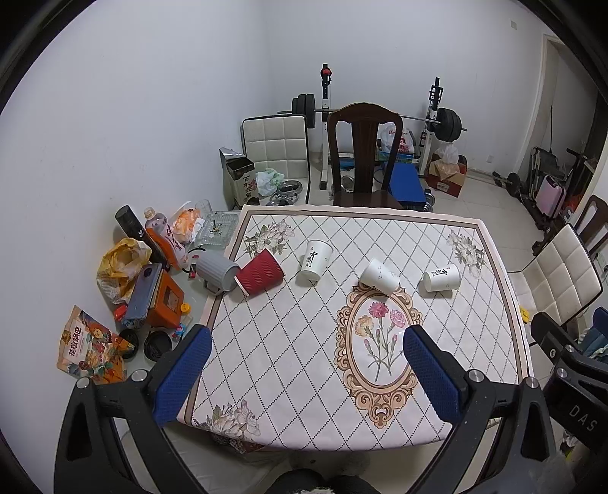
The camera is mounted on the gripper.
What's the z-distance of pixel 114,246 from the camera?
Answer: approximately 445 millimeters
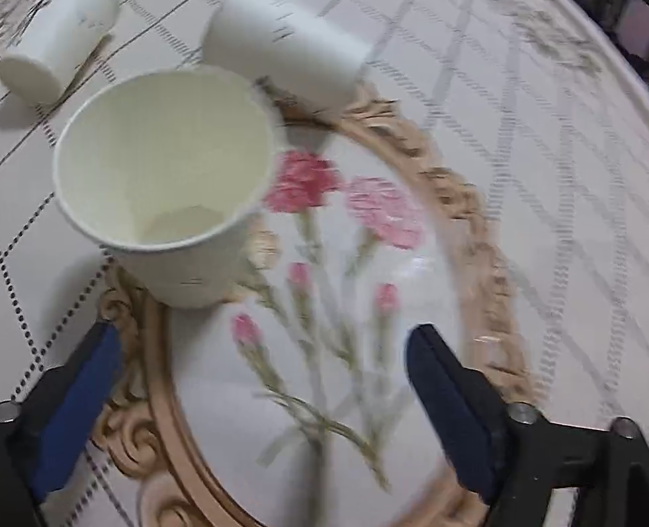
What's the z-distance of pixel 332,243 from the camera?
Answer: approximately 205 millimeters
